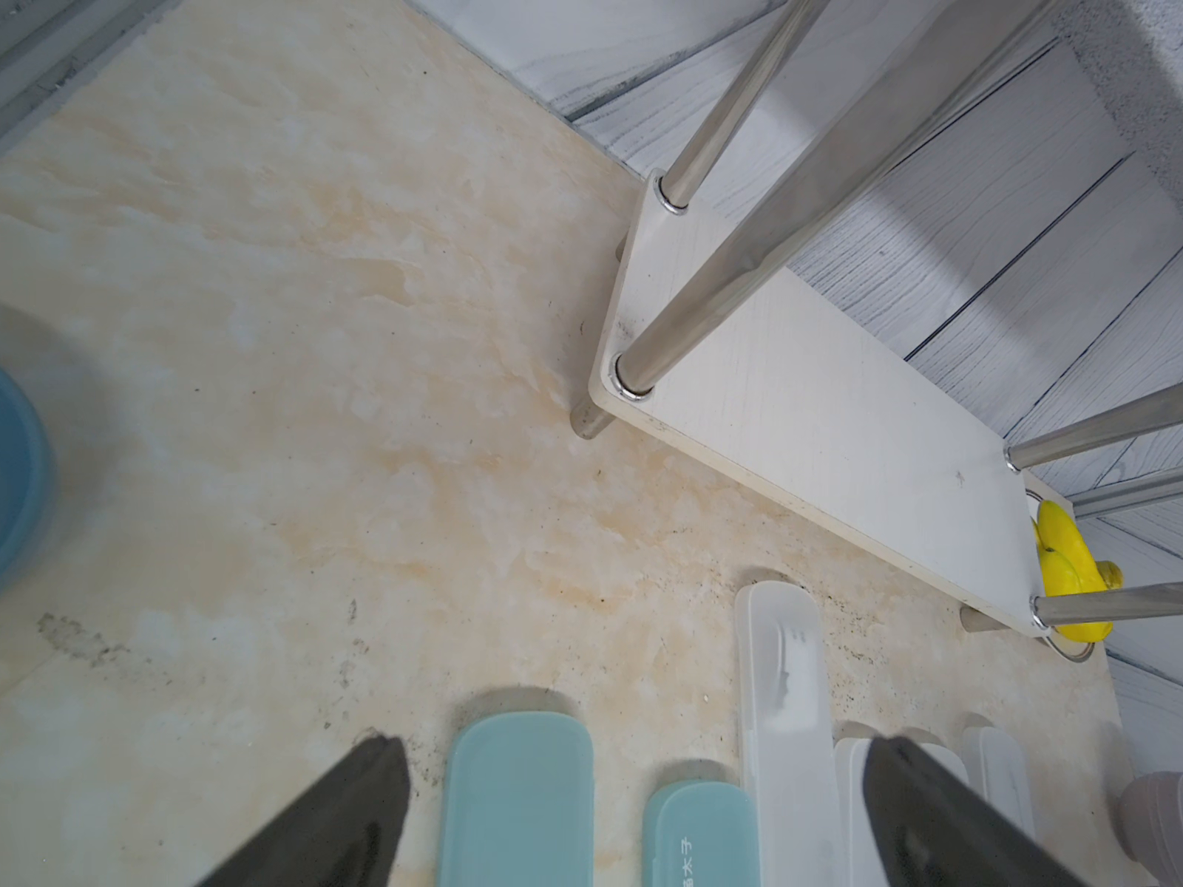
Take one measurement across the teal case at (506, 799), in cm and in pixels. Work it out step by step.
True size ~ 7.4 cm
Edges: (444, 799), (592, 799)
Apparent size = 592 - 444 = 148 px
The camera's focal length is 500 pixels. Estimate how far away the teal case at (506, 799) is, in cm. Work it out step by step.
Depth = focal length * true size / apparent size = 500 * 7.4 / 148 = 25.0 cm
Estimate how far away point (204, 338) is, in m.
0.243
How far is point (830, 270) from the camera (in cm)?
52.5
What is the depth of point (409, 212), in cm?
32.2
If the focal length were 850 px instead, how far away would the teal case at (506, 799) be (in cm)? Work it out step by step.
Depth = focal length * true size / apparent size = 850 * 7.4 / 148 = 42.5 cm
